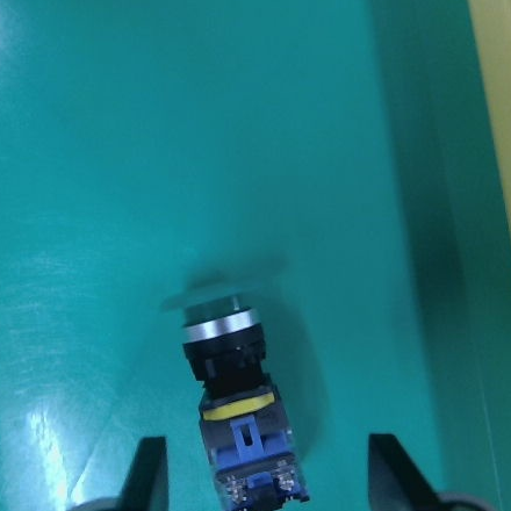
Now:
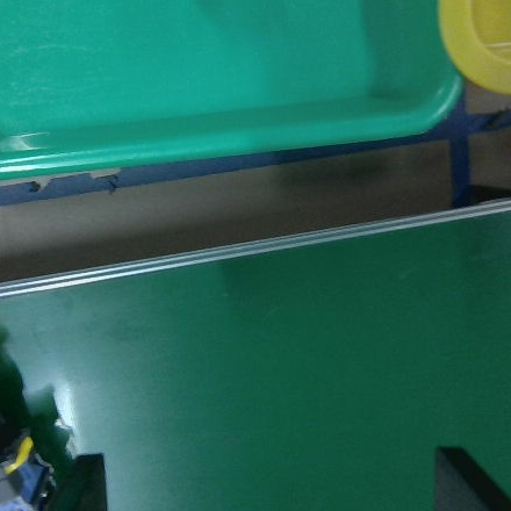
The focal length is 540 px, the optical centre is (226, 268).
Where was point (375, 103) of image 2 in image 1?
out of view
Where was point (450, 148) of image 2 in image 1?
out of view
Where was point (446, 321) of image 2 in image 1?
out of view
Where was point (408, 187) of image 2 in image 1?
out of view
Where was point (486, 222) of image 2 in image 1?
out of view
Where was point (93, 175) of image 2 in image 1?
out of view
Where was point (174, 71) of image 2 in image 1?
out of view
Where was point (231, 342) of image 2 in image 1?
out of view
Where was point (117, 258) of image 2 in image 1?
out of view
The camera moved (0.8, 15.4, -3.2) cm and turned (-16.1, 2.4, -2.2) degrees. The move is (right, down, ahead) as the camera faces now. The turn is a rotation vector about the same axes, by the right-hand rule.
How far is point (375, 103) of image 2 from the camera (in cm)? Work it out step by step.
In image 1: out of view, so can't triangulate
Depth: about 26.1 cm
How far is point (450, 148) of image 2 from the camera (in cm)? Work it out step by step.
In image 1: out of view, so can't triangulate
Depth: about 27.6 cm
